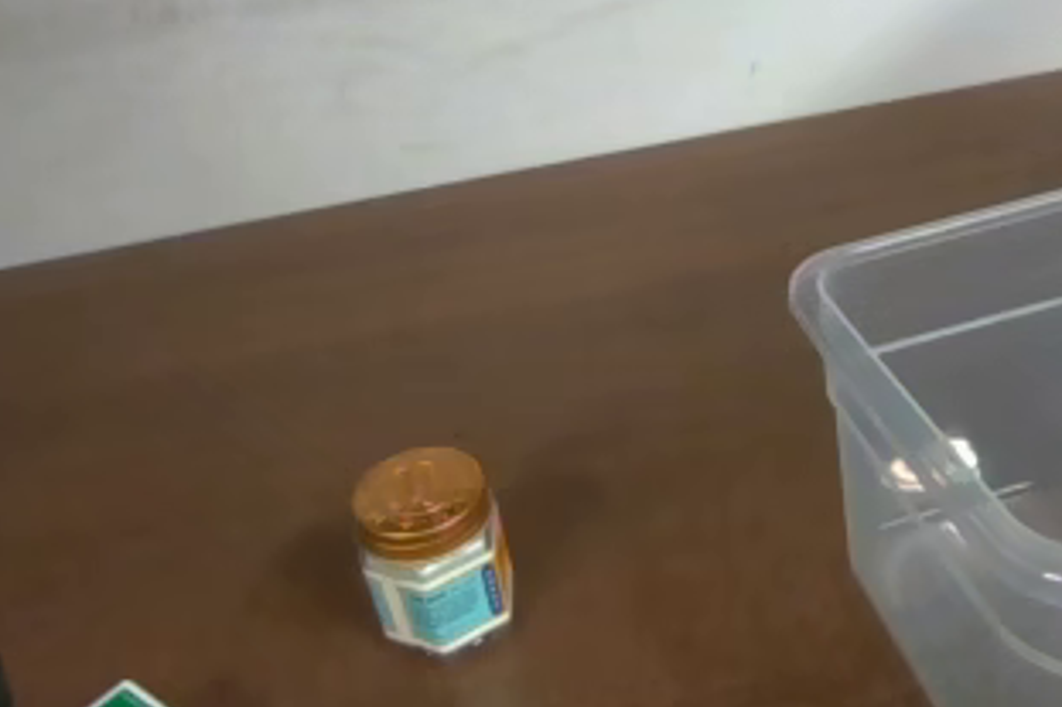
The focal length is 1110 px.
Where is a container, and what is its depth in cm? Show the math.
Location: (421, 500)
Edge pixels: (410, 451), (456, 650)
Span in the image = sqrt((456 - 410)**2 + (650 - 451)**2) = 204 px
Physical span ~ 6.1 cm
Distance from the camera = focal length * physical span / span in the image = 1110 * 6.1 / 204 = 33.2 cm
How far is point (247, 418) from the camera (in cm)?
46.3
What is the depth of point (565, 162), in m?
0.64
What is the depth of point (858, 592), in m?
0.33
